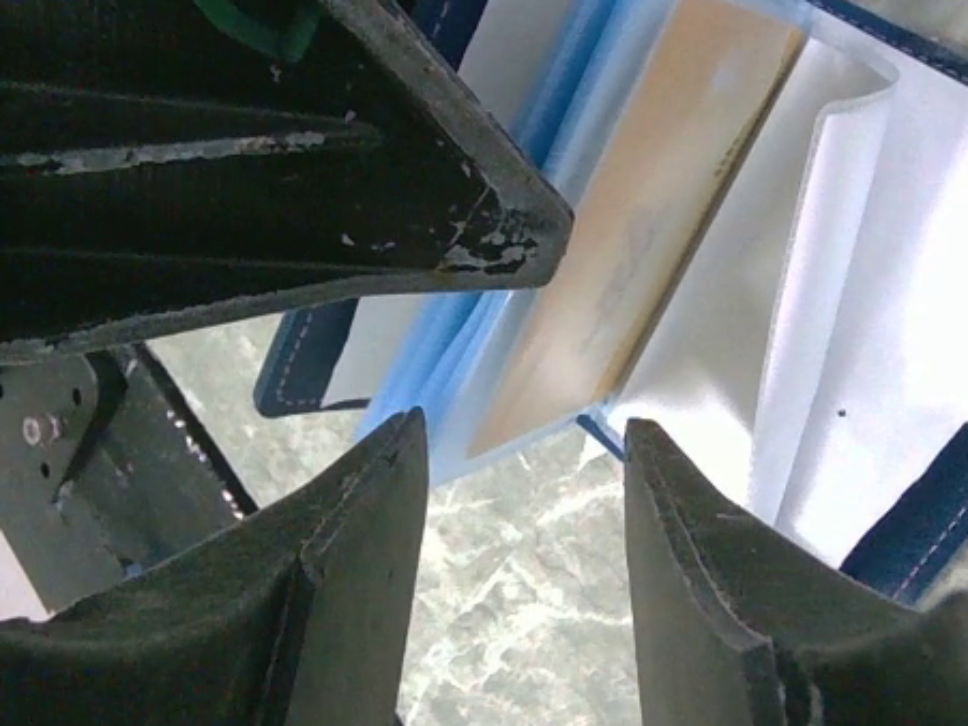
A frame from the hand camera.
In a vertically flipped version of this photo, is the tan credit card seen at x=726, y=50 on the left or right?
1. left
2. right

2

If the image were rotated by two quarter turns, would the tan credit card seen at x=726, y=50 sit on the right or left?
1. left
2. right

1

